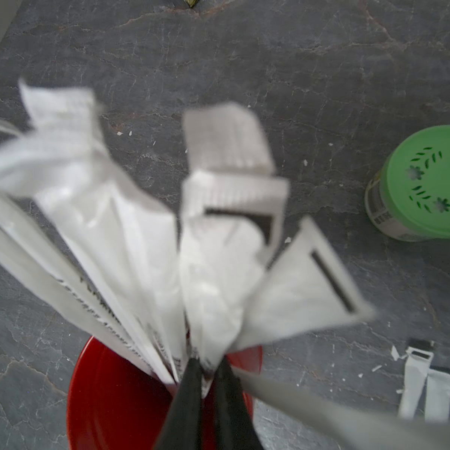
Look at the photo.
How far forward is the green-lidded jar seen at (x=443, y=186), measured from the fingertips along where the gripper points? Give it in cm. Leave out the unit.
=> 9.2
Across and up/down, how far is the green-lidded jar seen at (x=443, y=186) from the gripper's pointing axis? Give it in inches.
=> right 5.8, then up 1.5
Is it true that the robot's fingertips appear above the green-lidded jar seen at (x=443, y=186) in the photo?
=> no
